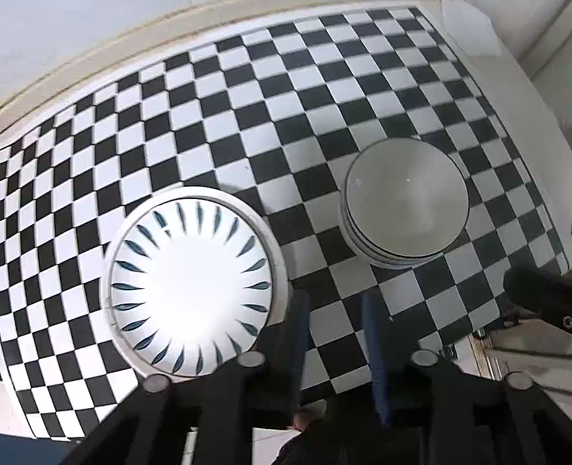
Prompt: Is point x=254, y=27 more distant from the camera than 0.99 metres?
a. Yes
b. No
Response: b. No

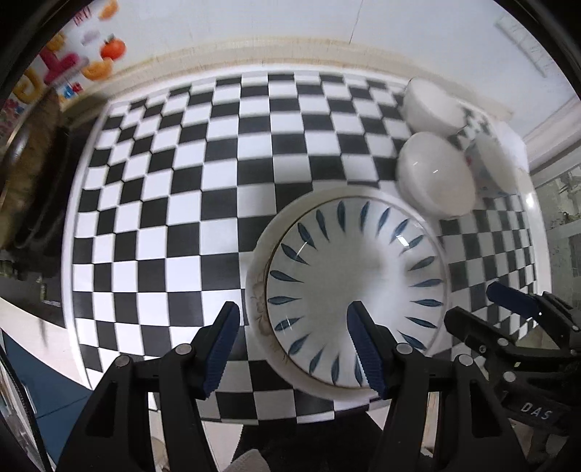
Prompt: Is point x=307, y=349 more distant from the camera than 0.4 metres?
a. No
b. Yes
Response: a. No

